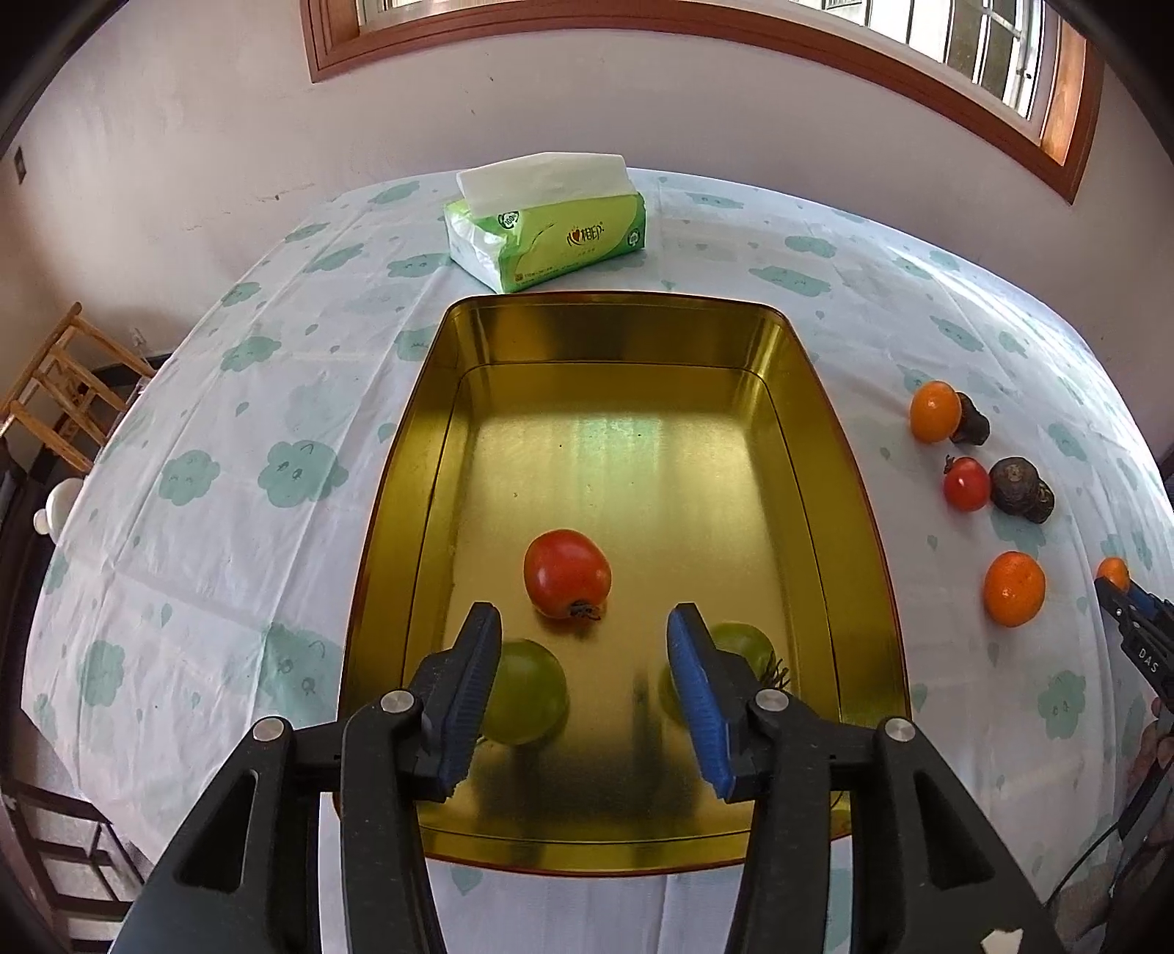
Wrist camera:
measured distance the green tissue pack at (547,224) to the gold tin tray at (844,470) ... 24.2 centimetres
the red tomato grasp width ... 3.1 centimetres
the gold tin tray distance from lens ... 15.7 centimetres
the green tissue pack camera distance ... 26.6 centimetres
estimated depth of the red tomato ... 15.6 centimetres
